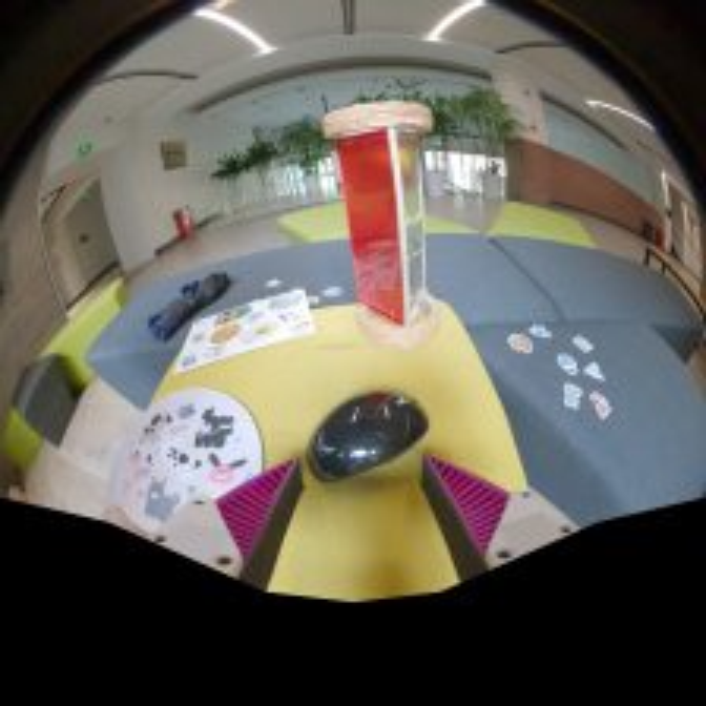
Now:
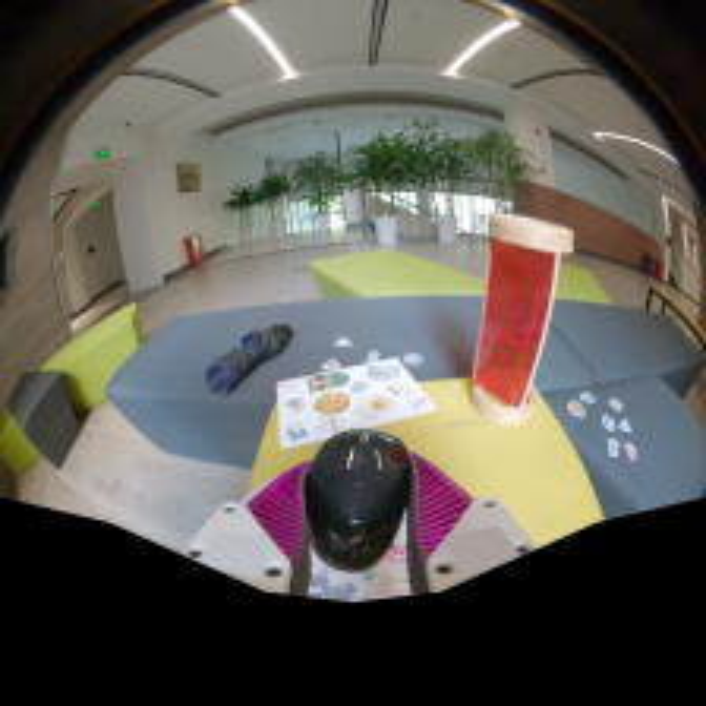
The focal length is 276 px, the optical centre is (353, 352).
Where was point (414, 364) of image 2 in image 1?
[332, 295]
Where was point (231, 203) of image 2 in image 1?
[219, 173]
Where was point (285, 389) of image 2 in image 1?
[197, 326]
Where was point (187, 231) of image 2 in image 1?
[176, 205]
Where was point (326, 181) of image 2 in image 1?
[313, 143]
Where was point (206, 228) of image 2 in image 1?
[195, 200]
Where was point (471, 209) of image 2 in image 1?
[461, 164]
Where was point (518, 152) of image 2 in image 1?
[506, 109]
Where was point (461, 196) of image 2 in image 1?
[453, 154]
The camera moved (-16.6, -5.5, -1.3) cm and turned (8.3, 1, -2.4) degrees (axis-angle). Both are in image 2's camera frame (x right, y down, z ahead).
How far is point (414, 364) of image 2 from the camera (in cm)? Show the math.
In image 1: (332, 295)
Lens distortion: small
Without the rotation = (332, 295) rotated by (-8.3, -1, 2.4) degrees = (329, 335)
Parallax in x = 329 - 414 = -85 px
Pixels from centre = 329 - 353 = -24 px
Depth = (focal length * move right - pixels from centre * move ahead) / parallax = (276 * (-16.6) - (-24) * (-1.3)) / (-85) = (-4581.6 - 31.2) / (-85) = -4612.8 / (-85) = 54.3 cm
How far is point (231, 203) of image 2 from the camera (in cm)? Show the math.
In image 1: (219, 173)
Lens distortion: too large to triangulate
Depth by eye: about 538.2 cm
